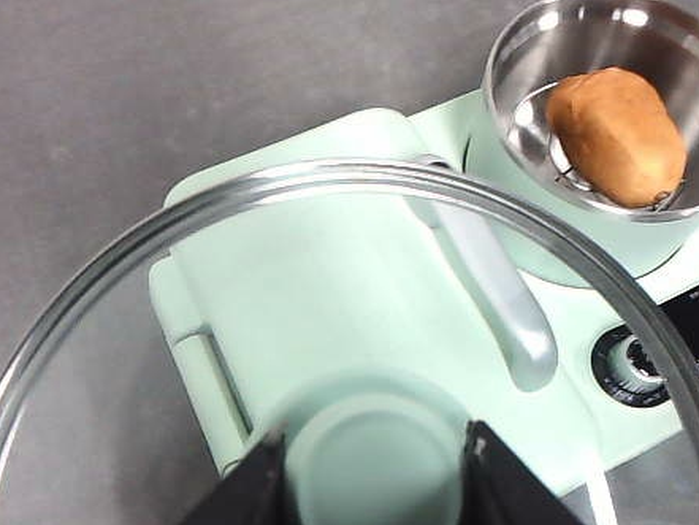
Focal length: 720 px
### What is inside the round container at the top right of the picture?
It is an orange-brown object that looks like a potato.

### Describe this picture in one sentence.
A gripper holds a clear, metal-rimmed lid by its green knob over a mint-green cooking appliance on a grey surface, with an orange-brown potato-like item in a metal pot beside it.

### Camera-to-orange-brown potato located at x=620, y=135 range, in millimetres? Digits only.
390

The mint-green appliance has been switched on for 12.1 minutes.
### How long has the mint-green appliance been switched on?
12.1 minutes

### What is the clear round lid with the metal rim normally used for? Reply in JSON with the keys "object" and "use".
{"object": "lid", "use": "covering a pot or pan while cooking"}

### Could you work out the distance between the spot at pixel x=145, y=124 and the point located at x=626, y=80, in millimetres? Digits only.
346

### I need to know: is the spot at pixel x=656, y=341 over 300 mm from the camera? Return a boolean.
false

